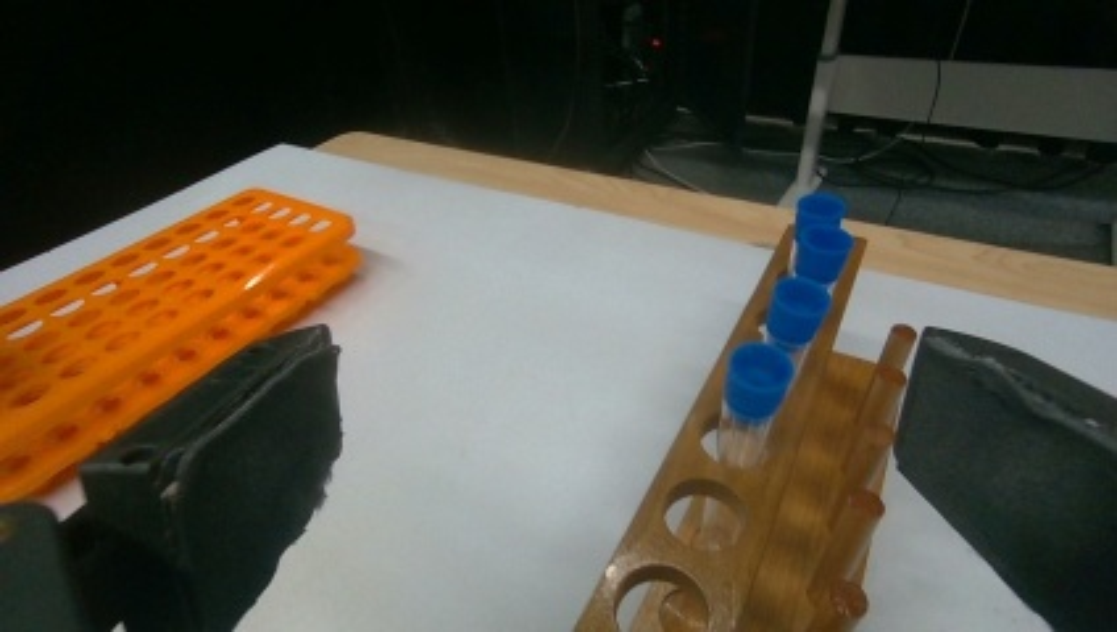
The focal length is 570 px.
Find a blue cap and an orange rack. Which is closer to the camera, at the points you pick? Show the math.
Blue cap: at (762, 369), depth ~ 15.3 cm
Orange rack: at (125, 330), depth ~ 31.6 cm
Compare the depths: 15.3 < 31.6
Answer: blue cap
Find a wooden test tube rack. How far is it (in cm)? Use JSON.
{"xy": [778, 580], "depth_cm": 21.2}
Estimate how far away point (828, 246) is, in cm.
19.0
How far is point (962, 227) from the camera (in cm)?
149.2
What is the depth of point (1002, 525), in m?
0.068
